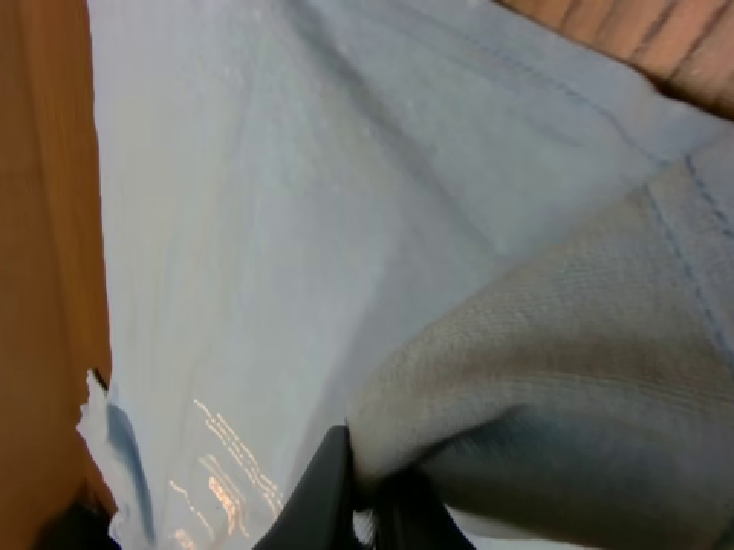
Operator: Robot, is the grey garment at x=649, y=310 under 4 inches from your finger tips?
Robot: yep
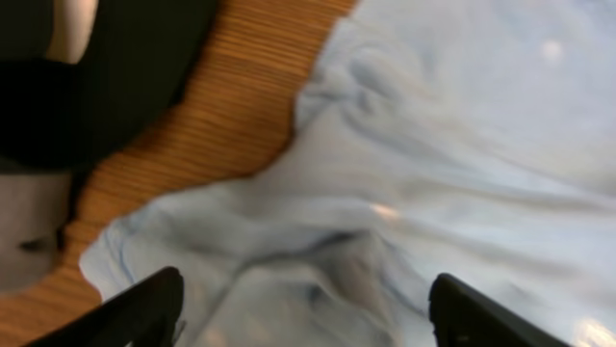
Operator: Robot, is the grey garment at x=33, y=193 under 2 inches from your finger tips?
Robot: nope
